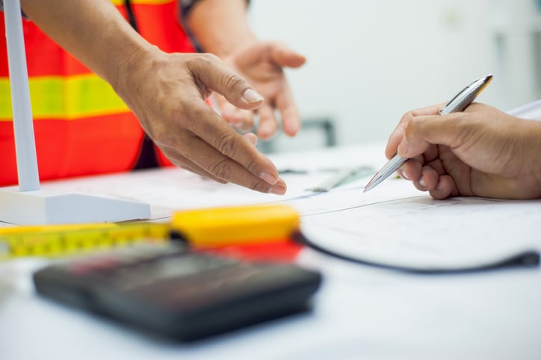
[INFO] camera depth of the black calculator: 15 inches
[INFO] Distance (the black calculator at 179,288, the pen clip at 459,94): 13 inches
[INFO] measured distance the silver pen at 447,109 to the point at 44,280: 13 inches
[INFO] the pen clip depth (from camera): 25 inches
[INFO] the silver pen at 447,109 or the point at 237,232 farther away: the silver pen at 447,109
